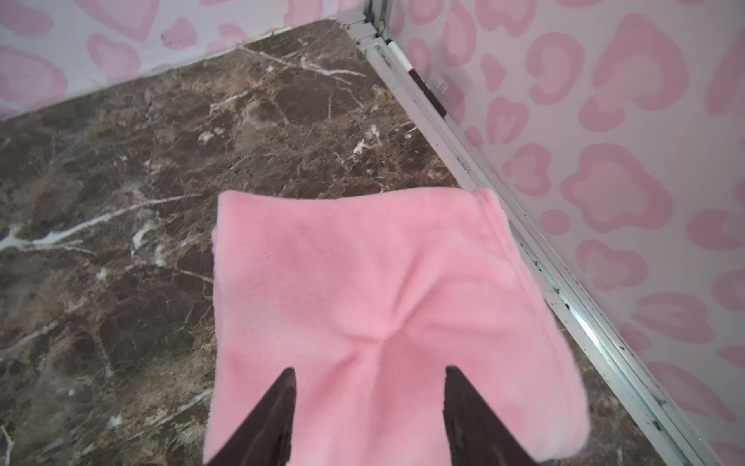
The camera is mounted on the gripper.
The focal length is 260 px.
Project the fingertip-to-blanket near [363, 262] vector onto the approach axis: how long is it? Roughly is fine. Don't use digits. Twelve centimetres
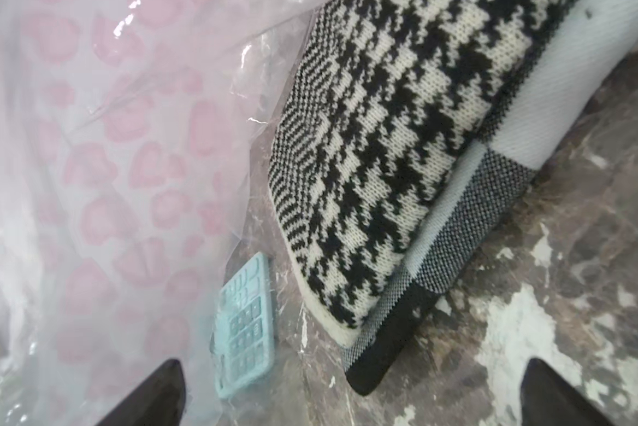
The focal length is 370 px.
Project the fingertip-to-blanket near [425, 99] vector onto the approach axis: how long is it? Roughly is fine. Don't use digits. Ten centimetres
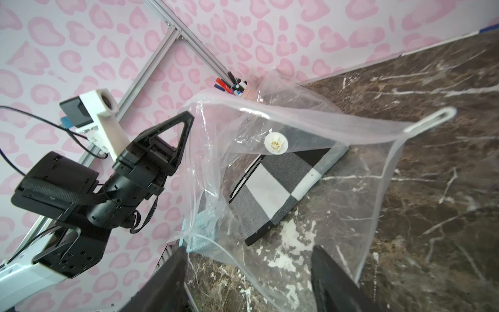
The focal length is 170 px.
Project the fingertip-to-checked blanket near [270, 186] vector onto the approach axis: how long is it? Roughly is fine. Don't use digits. Thirty-one centimetres
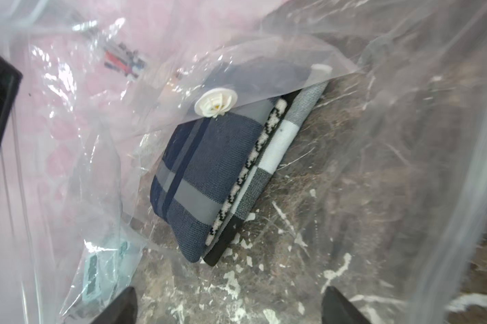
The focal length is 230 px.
Project the fingertip-to-folded blue plaid blanket near [214, 177] vector onto the approach axis: how long is it? Roughly is fine. Don't use digits. Twenty-one centimetres
